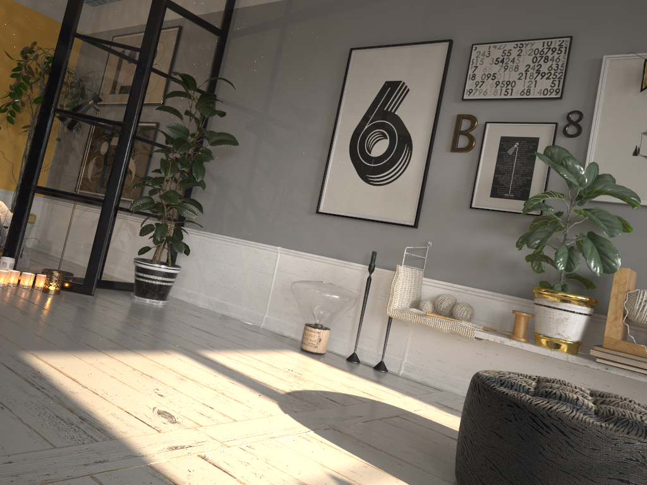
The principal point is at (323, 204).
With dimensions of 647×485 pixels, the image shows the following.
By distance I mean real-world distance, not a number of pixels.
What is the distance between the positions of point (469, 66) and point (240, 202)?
207 cm

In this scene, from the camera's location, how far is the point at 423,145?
3561 millimetres

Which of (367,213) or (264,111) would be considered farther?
(264,111)

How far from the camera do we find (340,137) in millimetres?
3990

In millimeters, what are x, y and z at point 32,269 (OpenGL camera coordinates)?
(-1984, -444, -3812)

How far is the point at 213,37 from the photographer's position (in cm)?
494

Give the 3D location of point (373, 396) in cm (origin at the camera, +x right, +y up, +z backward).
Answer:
(24, -91, -264)

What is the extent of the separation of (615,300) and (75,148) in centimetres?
344

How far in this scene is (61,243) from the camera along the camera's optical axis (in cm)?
384

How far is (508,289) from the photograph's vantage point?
3081mm

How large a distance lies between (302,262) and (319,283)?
59cm

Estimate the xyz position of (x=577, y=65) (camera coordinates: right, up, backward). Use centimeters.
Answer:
(140, 77, -309)

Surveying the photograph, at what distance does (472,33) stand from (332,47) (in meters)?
1.13

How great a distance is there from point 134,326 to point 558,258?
2.26 meters

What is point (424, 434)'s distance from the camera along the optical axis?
2200mm

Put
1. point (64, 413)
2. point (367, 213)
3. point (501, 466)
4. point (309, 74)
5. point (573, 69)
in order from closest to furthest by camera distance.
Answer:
point (501, 466), point (64, 413), point (573, 69), point (367, 213), point (309, 74)

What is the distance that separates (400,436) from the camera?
2.10 m

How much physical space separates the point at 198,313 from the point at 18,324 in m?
1.59

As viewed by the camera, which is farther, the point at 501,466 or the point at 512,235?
the point at 512,235

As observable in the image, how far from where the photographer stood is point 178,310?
4.09 meters

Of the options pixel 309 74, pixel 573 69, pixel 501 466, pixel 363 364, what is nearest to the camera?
pixel 501 466

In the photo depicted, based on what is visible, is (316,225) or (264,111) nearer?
(316,225)

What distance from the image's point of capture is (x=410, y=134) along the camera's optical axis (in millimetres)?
3637
